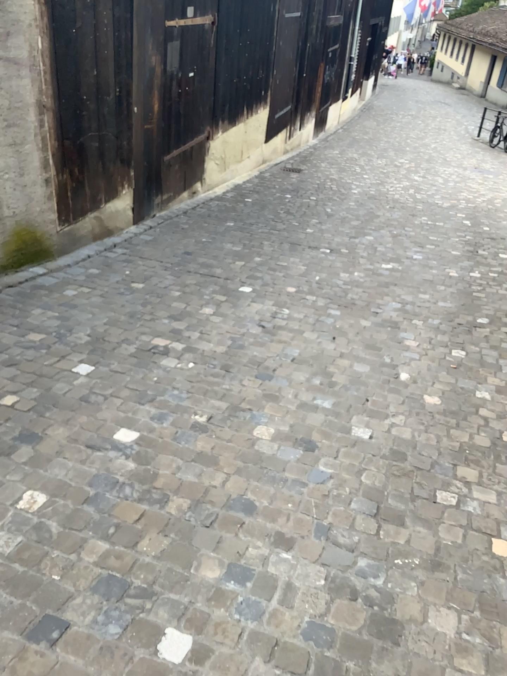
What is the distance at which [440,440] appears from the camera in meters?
2.63

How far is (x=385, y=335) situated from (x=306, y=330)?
530mm

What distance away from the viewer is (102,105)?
4613 mm

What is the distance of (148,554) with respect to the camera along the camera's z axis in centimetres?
183

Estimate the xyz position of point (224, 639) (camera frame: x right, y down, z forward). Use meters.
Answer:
(-0.08, 0.86, 1.59)

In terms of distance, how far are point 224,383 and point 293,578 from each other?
130 centimetres

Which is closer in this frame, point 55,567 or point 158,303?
point 55,567

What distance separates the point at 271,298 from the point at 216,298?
424mm

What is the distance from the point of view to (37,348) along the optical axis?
3.12 m

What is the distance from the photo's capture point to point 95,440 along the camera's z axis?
7.81ft

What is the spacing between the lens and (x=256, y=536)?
1.96 metres

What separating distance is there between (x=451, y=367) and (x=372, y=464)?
123cm

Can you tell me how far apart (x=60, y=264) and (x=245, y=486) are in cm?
297

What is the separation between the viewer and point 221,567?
5.94 ft

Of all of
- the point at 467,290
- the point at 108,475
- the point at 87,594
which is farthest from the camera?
the point at 467,290

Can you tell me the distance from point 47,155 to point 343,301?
94.6 inches

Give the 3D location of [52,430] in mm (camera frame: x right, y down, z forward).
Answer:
(-853, 426, 2420)

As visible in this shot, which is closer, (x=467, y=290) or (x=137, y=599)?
(x=137, y=599)

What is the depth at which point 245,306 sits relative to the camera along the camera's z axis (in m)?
4.04

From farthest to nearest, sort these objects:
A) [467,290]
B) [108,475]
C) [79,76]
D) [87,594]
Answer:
[467,290]
[79,76]
[108,475]
[87,594]

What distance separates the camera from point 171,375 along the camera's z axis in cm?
299

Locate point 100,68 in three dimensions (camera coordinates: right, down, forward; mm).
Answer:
(-1197, -2061, 4457)

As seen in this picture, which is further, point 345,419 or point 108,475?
point 345,419
